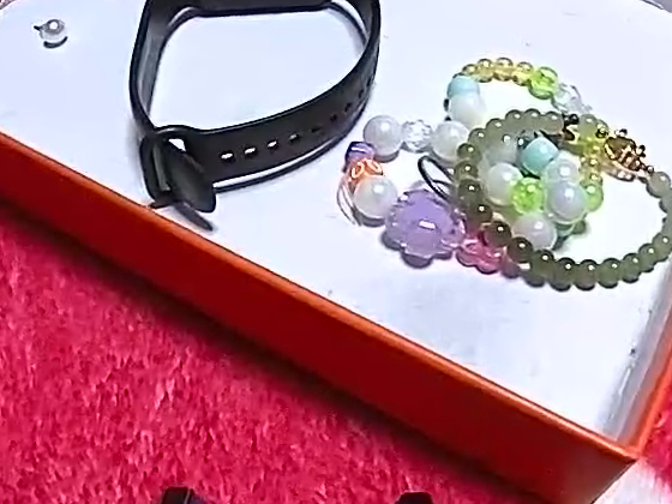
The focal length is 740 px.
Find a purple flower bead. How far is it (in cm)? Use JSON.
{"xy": [425, 225], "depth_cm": 15.5}
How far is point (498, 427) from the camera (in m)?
0.116
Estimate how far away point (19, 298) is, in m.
0.161
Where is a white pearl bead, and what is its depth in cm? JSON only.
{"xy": [372, 197], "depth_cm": 16.2}
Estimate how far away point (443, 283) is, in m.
0.157
